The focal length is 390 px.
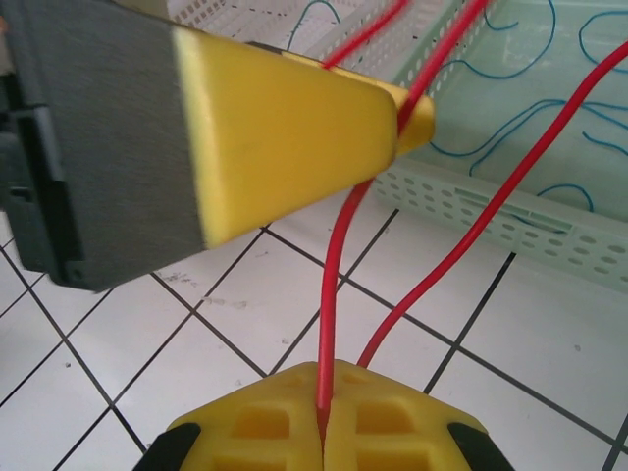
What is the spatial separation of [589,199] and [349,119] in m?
0.304

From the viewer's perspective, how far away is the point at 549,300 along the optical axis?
0.877 ft

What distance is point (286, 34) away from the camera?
54.0 cm

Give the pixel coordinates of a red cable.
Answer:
[334, 295]

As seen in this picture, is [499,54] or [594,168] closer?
[594,168]

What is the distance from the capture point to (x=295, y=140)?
6.3 cm

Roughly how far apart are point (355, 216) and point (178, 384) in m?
0.207

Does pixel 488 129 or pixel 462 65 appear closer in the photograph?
pixel 488 129

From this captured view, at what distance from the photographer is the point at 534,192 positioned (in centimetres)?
31.0

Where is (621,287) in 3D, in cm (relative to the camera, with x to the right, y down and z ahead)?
(20.0, 3.1, 25.0)

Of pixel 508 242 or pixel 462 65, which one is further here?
pixel 462 65

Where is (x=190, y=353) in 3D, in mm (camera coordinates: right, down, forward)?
(-104, 96, 326)

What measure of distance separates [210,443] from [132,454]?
11.73 inches

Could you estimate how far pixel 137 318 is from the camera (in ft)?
1.190

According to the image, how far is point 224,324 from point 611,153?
13.67 inches

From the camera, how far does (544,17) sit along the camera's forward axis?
0.410 m

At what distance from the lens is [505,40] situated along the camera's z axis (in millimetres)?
408

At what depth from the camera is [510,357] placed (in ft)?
0.840
